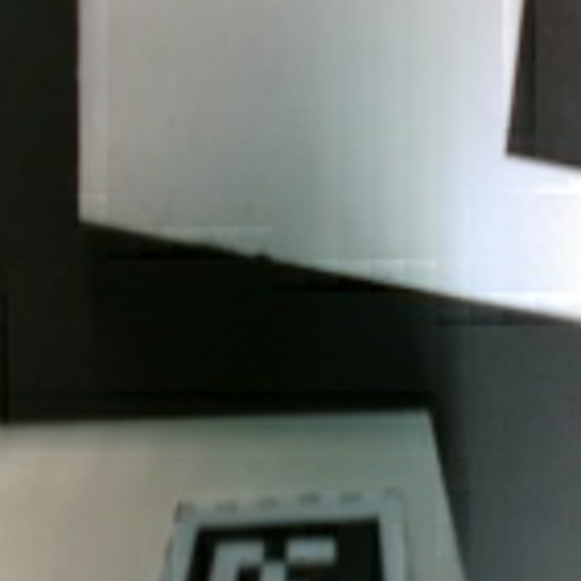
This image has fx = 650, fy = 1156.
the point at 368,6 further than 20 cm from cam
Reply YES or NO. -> NO
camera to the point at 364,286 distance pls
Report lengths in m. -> 0.087 m
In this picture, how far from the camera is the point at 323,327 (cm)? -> 8.8 cm
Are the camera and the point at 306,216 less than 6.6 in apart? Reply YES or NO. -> YES
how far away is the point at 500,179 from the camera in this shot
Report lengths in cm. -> 8.3 cm
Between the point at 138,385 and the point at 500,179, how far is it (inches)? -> 2.0 in
